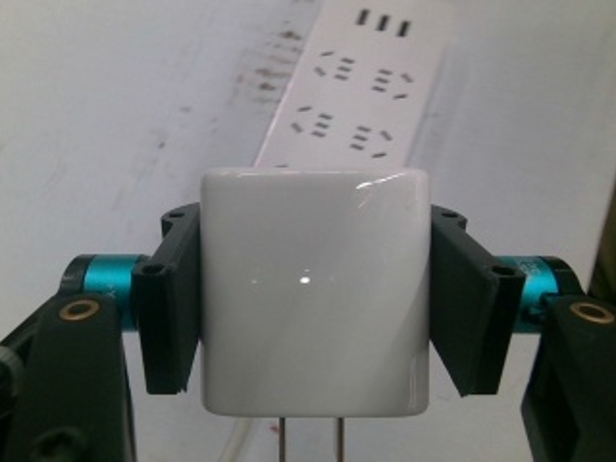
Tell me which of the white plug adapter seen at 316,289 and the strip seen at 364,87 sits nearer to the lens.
white plug adapter
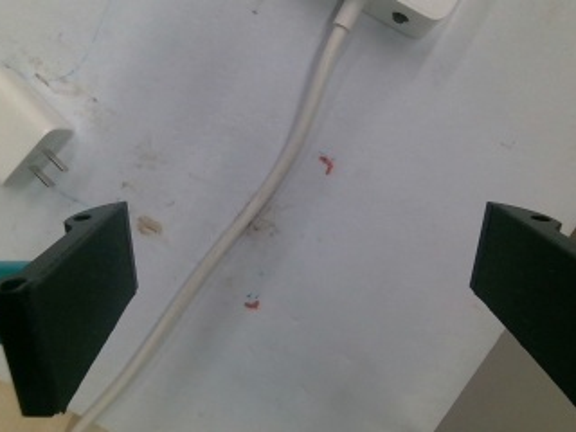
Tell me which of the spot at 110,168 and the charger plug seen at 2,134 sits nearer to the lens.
charger plug seen at 2,134
